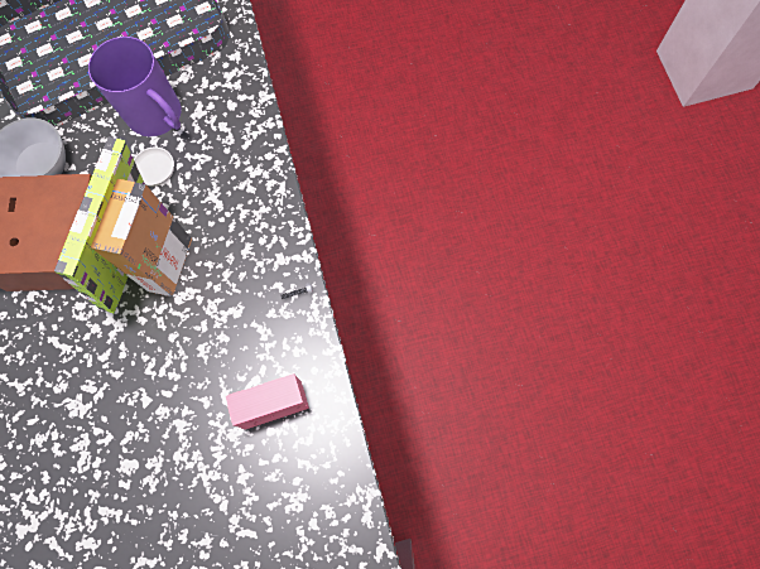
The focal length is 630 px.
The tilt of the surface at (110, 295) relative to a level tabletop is 78°.
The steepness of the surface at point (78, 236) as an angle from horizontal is 13°.
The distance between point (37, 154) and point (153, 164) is 18 centimeters.
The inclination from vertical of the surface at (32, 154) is 89°.
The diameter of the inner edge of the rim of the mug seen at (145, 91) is 9 centimeters.
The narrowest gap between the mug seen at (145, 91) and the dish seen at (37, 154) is 9 centimeters.
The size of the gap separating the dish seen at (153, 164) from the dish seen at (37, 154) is 10 centimeters.
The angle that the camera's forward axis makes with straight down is 18°.
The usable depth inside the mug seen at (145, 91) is 11 centimeters.
